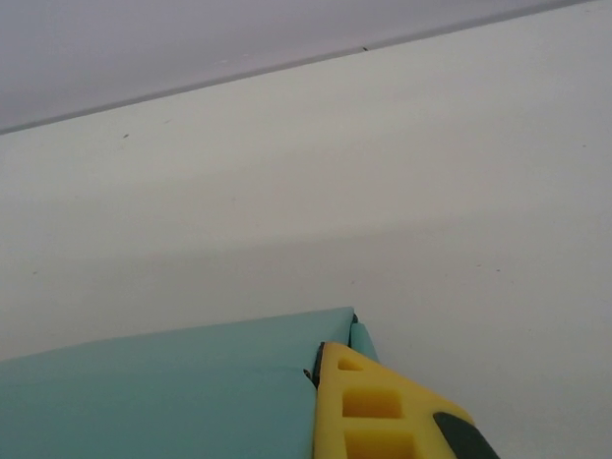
<question>From where this photo was taken, how far away is the spot at [590, 11]?
[a] 59.3 cm
[b] 14.4 cm
[c] 29.2 cm
[d] 120.5 cm</question>
<answer>c</answer>
<question>depth of the spot at [127, 58]
[a] 78.7 cm
[b] 38.0 cm
[c] 54.7 cm</question>
<answer>b</answer>
<question>Quick one: depth of the spot at [132, 291]?
[a] 25.5 cm
[b] 46.0 cm</question>
<answer>a</answer>
<question>Can you see whether the spot at [449, 233] or the spot at [154, 219] is farther from the camera?
[a] the spot at [154, 219]
[b] the spot at [449, 233]</question>
<answer>a</answer>
<question>Quick one: depth of the spot at [110, 326]?
[a] 70.1 cm
[b] 41.3 cm
[c] 24.3 cm
[d] 14.3 cm</question>
<answer>c</answer>
